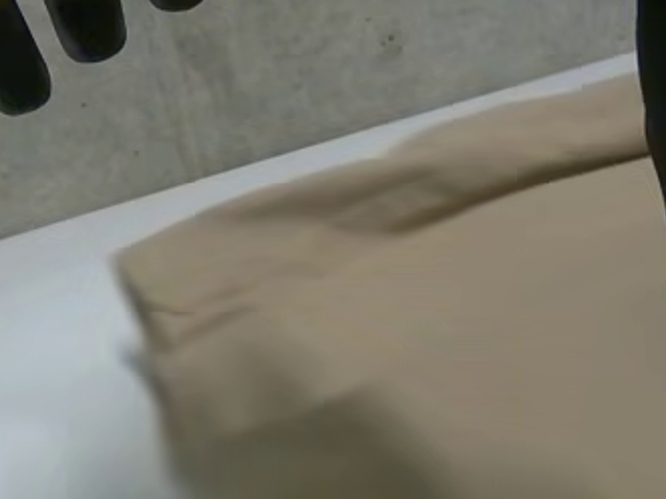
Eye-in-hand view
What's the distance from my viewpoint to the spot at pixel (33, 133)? 25.3 inches
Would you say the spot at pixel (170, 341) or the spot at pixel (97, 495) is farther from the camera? the spot at pixel (170, 341)
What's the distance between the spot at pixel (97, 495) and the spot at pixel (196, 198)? 16.0 inches
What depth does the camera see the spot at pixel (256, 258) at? 17.9 inches
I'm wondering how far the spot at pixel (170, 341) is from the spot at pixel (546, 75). 23.9 inches
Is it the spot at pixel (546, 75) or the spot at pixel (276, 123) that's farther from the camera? the spot at pixel (546, 75)
